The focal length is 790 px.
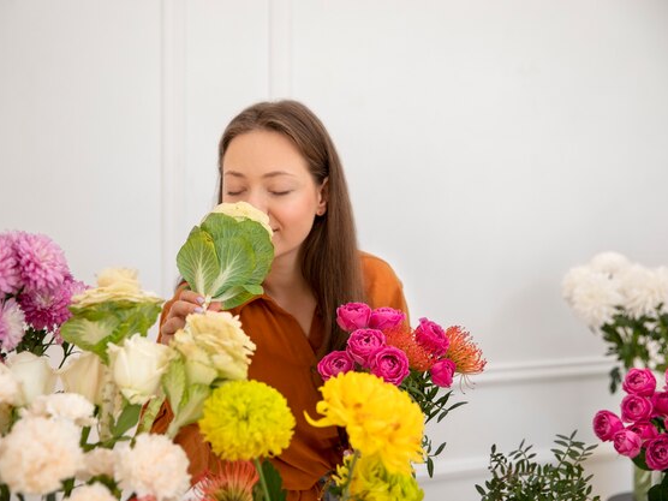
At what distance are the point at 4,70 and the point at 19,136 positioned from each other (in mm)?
139

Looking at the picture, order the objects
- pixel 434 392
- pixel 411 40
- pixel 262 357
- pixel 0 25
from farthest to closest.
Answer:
pixel 411 40 > pixel 0 25 > pixel 262 357 > pixel 434 392

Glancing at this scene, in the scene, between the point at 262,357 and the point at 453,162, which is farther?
the point at 453,162

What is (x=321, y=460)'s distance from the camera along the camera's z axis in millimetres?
1332

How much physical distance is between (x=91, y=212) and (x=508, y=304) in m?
1.13

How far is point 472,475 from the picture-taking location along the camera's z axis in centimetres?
215

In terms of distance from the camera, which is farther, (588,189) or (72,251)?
(588,189)

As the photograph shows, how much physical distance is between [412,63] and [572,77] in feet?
1.73

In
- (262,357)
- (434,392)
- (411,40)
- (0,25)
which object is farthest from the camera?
(411,40)

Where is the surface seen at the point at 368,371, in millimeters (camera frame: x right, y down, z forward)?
(31, 111, 724)

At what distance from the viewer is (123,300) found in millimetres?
527

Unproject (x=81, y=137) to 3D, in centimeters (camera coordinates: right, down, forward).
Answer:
(-55, -24, 171)

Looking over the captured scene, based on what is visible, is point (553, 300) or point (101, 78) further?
point (553, 300)

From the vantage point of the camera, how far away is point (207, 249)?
68 cm

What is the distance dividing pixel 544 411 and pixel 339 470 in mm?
1782

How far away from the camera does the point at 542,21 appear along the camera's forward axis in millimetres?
2187

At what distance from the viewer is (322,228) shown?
1.43m

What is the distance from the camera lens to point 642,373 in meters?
0.95

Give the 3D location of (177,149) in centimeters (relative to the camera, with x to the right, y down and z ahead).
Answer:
(-36, -23, 179)

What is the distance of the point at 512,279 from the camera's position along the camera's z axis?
2.18 metres

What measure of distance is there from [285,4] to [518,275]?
0.96 m

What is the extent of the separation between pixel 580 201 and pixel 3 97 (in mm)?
1544

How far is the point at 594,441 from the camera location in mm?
2322
